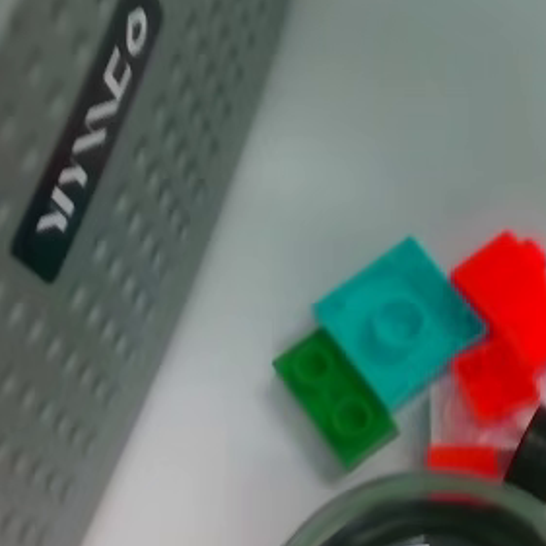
the green block located at (315, 370) width estimate = 1.5 centimeters
width across the teal block located at (397, 317) = 3.1 centimeters
the green block located at (315, 370) actual length = 3.0 centimeters
depth at the green block located at (315, 370) = 28.5 centimeters
